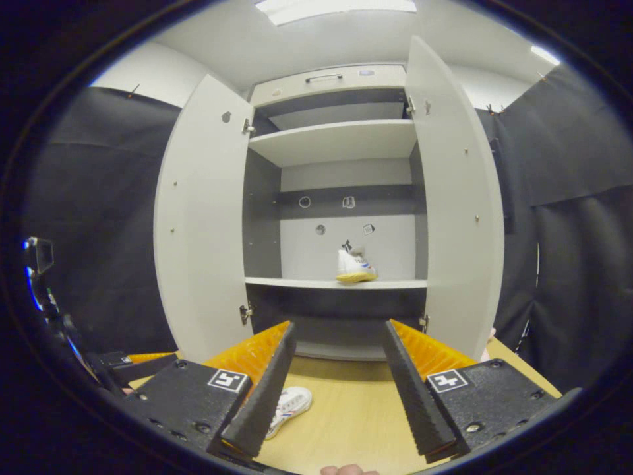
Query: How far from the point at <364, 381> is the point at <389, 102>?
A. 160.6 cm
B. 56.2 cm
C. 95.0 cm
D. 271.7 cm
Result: C.
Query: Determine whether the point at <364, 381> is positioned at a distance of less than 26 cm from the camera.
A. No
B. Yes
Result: A.
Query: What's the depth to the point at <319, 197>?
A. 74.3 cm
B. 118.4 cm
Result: A.
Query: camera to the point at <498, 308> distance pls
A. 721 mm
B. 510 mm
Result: A.
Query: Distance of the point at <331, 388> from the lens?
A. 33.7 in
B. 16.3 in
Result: B.
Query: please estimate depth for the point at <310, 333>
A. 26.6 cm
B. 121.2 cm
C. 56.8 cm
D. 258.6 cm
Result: C.
